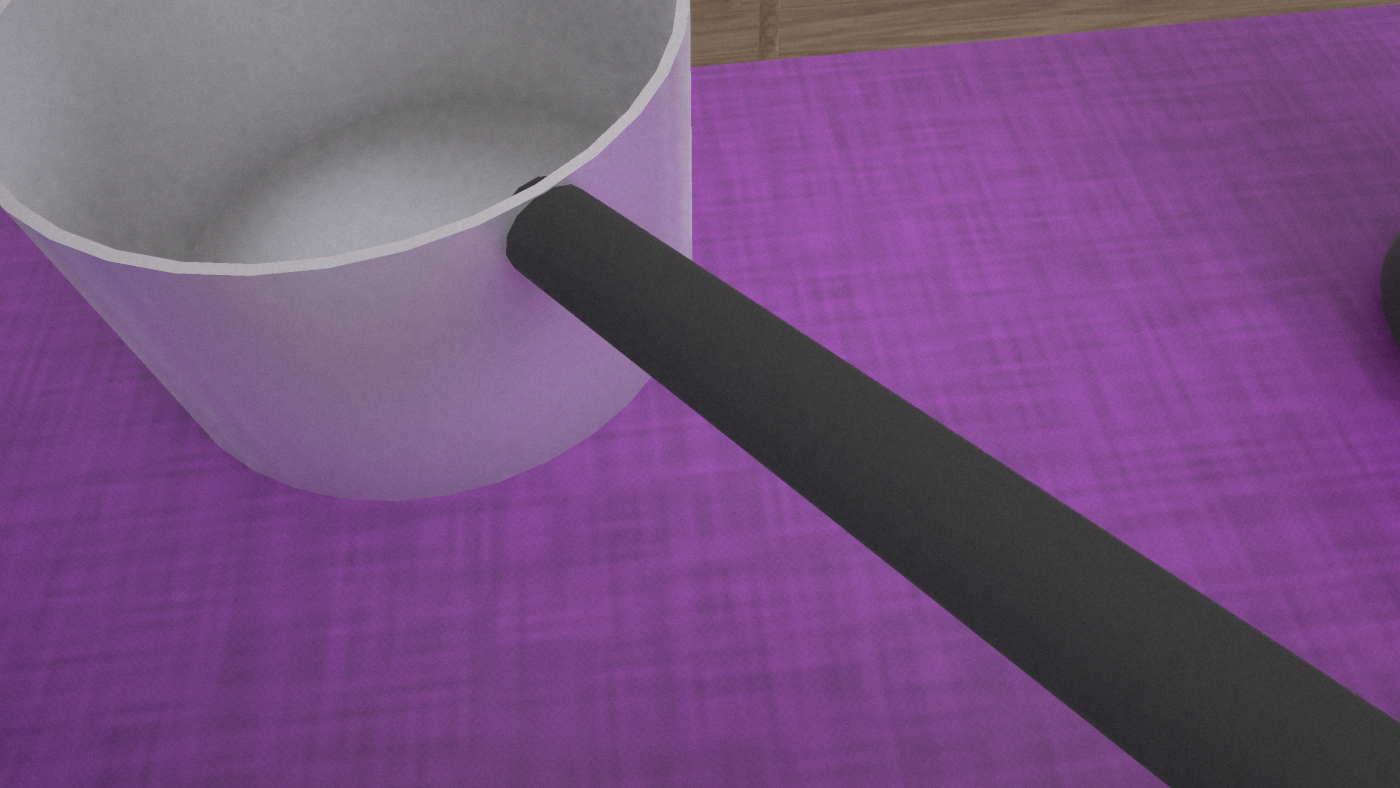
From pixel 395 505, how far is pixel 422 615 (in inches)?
1.33

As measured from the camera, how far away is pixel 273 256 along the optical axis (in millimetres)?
312

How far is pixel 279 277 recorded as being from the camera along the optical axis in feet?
0.612

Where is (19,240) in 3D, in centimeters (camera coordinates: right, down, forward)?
(-22.7, -5.1, 32.5)

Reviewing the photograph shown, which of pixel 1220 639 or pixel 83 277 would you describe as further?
pixel 83 277

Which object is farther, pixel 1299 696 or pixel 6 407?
pixel 6 407

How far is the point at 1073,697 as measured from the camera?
122 mm

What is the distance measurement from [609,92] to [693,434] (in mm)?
125

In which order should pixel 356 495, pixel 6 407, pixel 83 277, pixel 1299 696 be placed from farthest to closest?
1. pixel 6 407
2. pixel 356 495
3. pixel 83 277
4. pixel 1299 696

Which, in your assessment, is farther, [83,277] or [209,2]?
[209,2]

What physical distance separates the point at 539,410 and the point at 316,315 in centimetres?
6.8

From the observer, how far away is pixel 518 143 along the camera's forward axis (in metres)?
0.339

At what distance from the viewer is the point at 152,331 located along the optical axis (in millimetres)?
211

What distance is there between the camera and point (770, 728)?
0.749 ft

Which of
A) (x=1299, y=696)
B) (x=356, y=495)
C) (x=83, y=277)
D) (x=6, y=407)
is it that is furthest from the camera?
(x=6, y=407)

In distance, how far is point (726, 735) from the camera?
0.228 metres

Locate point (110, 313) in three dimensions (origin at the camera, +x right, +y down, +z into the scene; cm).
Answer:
(-13.0, -1.8, 21.5)

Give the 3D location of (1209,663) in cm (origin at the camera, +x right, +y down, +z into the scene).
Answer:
(5.9, 3.1, 11.2)

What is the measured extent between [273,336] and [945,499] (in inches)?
5.61

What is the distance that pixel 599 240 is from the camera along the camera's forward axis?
0.601ft

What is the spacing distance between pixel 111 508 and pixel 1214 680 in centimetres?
26.9

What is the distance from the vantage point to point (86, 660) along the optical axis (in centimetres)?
24.2

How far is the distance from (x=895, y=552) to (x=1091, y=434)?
0.156 m
